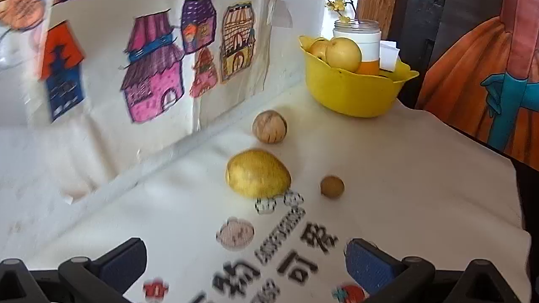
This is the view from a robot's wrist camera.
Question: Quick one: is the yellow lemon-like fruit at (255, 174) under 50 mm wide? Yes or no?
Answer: No

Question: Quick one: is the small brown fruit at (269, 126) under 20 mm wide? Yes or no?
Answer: No

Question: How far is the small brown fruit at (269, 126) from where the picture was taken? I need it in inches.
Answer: From the lens, the small brown fruit at (269, 126) is about 16.7 in away.

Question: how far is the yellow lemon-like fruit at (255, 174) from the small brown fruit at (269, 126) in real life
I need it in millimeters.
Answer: The distance of the small brown fruit at (269, 126) from the yellow lemon-like fruit at (255, 174) is about 121 mm.

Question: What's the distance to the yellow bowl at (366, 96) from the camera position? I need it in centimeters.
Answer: The z-distance from the camera to the yellow bowl at (366, 96) is 46.6 cm.

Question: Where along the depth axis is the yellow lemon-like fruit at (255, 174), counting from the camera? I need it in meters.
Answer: The yellow lemon-like fruit at (255, 174) appears at a camera distance of 0.322 m.

